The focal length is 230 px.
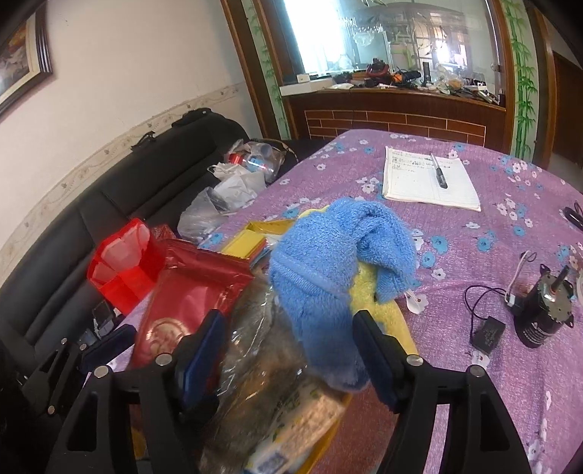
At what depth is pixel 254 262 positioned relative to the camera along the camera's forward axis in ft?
0.70

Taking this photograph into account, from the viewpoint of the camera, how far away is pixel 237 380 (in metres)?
0.14

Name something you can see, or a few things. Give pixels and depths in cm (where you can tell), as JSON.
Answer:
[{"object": "black motor", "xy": [541, 308]}, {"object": "notebook", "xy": [428, 178], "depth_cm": 36.2}, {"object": "blue towel", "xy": [328, 263], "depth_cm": 12.6}, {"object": "black sofa", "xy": [102, 225], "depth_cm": 77.6}, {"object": "yellow cloth", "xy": [378, 305], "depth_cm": 15.5}, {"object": "purple counter", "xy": [461, 263], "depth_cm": 21.5}]

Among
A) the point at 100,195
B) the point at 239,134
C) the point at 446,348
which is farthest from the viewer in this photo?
the point at 239,134

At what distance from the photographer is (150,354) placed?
0.417 feet

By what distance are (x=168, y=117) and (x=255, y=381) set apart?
1.49 meters

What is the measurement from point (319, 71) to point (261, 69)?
1.306 ft

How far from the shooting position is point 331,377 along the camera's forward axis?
11.4 cm

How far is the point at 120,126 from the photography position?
0.91 meters

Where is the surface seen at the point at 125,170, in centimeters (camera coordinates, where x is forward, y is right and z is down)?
(87.0, -78.5, -33.1)

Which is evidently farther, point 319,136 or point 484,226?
point 319,136

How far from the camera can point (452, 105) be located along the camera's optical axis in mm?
720

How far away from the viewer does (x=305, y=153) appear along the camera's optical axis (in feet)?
3.80

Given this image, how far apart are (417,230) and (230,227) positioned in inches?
10.90

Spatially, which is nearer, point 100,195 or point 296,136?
point 100,195

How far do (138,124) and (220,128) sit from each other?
50.2cm

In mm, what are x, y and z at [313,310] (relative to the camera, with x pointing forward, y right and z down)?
(122, 12, 40)

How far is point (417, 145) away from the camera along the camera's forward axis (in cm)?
46.0
